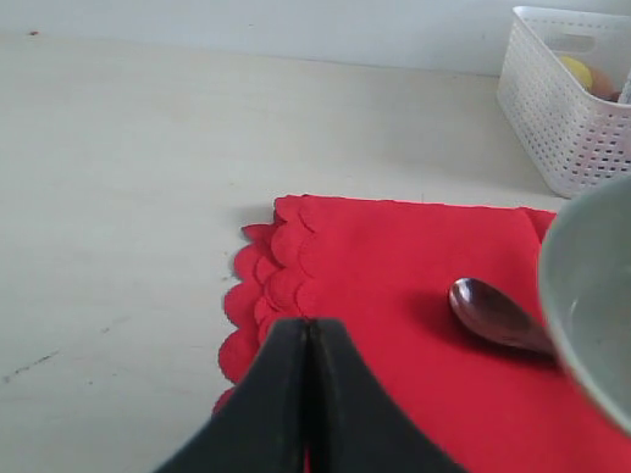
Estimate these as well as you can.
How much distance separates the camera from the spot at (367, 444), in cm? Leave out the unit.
7.6
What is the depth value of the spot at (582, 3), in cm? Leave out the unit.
62.8
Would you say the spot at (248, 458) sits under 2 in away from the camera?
Nope
